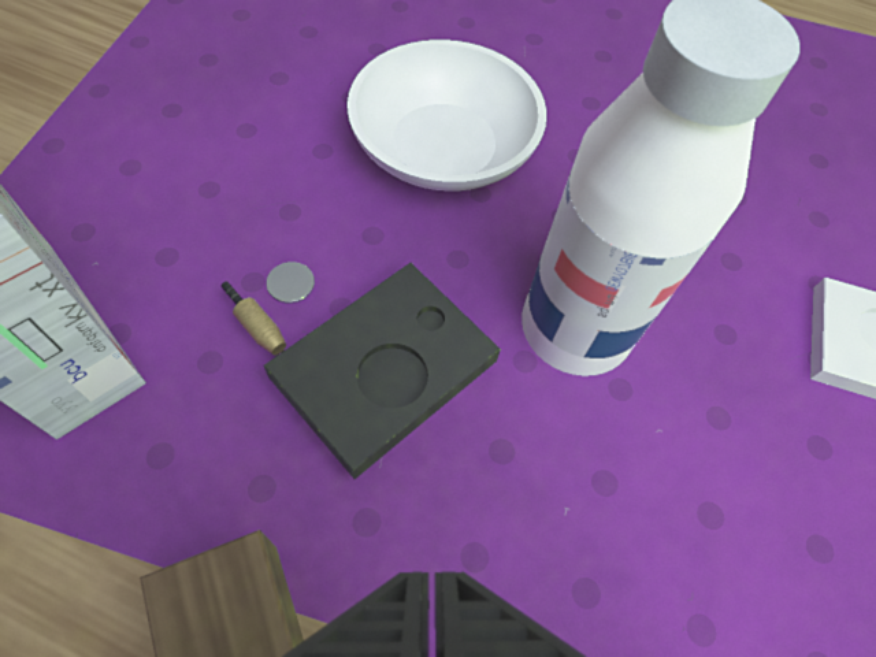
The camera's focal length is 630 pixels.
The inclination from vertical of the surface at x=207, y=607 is 90°.
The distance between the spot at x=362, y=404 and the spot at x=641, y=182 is 12 cm.
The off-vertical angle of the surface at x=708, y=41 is 90°.
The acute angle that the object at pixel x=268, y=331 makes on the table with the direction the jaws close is 49°.
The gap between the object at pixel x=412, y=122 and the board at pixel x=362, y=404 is 3 cm.
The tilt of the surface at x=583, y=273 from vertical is 0°.
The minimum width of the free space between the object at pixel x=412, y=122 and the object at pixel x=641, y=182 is 4 cm.
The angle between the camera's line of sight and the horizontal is 61°.
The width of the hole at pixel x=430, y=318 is 1 cm.
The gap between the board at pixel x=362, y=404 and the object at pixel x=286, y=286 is 2 cm.
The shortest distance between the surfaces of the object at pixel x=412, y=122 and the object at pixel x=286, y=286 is 5 cm.
